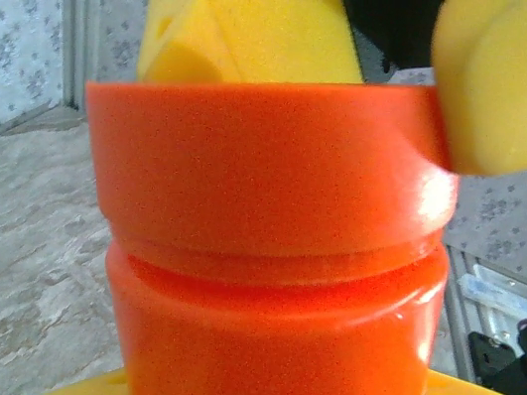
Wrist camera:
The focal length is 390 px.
> Is the 0.04m finger gap wide enough to fit the orange cap near (264, 184)? True or false?
true
> what's the camera-frame offset from the orange bottle near (277, 213) to the orange cap near (264, 184) (left/right, up/down, forward/back)?
0.001m left; 0.003m up; 0.001m back
